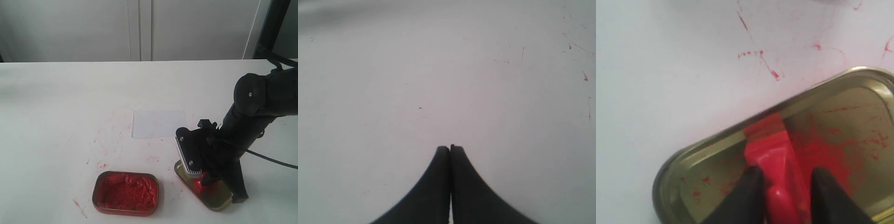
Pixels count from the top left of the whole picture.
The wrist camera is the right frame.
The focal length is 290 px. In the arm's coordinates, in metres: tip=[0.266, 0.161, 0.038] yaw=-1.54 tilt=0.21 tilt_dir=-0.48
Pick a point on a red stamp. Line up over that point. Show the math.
Red stamp: at (772, 155)
Going straight down, the gripper lands at: (785, 202)
Error right in the image ≈ -0.004 m
Error up in the image ≈ 0.017 m
Image right, in the arm's axes = (cos(yaw), sin(yaw)) = (cos(-1.54), sin(-1.54)) = (0.031, -1.000)
Image up, in the arm's axes = (-sin(yaw), cos(yaw)) = (1.000, 0.031)
Move = error right × image right + error up × image up = -0.004 × (0.031, -1.000) + 0.017 × (1.000, 0.031) = (0.017, 0.005) m
Goal = tip + move = (0.266, 0.161) + (0.017, 0.005) = (0.283, 0.166) m
Length of the move = √(0.017² + 0.005²) = 0.018 m
Lined up already (within 0.02 m)? 0.018 < 0.02, so yes
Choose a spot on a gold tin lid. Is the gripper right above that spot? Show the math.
Gold tin lid: at (883, 130)
Going straight down, the gripper lands at: (785, 202)
Error right in the image ≈ 0.057 m
Error up in the image ≈ 0.023 m
Image right, in the arm's axes = (cos(yaw), sin(yaw)) = (cos(-1.54), sin(-1.54)) = (0.031, -1.000)
Image up, in the arm's axes = (-sin(yaw), cos(yaw)) = (1.000, 0.031)
Move = error right × image right + error up × image up = 0.057 × (0.031, -1.000) + 0.023 × (1.000, 0.031) = (0.025, -0.056) m
Goal = tip + move = (0.266, 0.161) + (0.025, -0.056) = (0.291, 0.105) m
Length of the move = √(0.025² + (-0.056)²) = 0.061 m
Lined up (within 0.02 m)? 0.061 ≥ 0.02, so no
